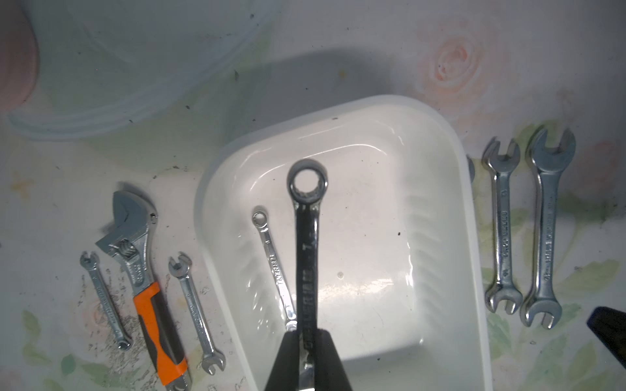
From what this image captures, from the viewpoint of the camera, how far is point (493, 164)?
0.612 feet

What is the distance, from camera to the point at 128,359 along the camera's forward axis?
230 mm

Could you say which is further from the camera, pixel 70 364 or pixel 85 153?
pixel 70 364

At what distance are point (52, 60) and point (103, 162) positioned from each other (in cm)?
8.1

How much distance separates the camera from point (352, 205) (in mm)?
194

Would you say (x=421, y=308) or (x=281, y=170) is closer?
(x=281, y=170)

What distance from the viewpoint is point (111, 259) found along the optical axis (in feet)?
0.69

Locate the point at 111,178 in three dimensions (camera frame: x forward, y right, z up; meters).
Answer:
(0.194, -0.172, 0.026)

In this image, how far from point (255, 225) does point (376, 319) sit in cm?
14.5

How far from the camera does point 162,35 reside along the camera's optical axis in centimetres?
17.3

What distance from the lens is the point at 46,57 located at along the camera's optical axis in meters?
0.18

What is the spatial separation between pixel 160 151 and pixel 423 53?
8.99 inches

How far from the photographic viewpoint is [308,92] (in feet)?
0.58

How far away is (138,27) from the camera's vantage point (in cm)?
17.2

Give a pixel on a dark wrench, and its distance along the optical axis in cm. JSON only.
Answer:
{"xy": [307, 257], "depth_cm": 8.1}

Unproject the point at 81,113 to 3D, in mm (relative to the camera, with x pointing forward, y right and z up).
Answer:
(184, -189, 76)

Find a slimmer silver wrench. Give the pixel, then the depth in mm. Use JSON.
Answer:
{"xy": [274, 267], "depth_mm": 203}

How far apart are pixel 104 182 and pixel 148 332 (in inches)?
5.30

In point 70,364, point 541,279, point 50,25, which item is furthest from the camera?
point 70,364
